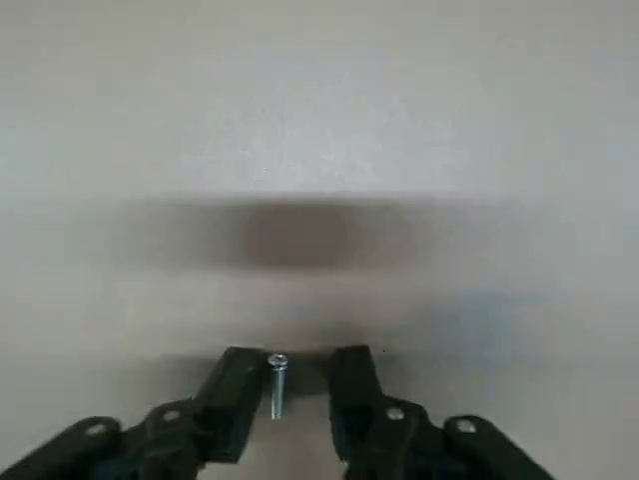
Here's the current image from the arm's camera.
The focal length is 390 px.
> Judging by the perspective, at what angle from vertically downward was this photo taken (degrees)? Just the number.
6
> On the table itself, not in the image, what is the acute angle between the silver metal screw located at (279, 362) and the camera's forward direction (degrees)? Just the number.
6
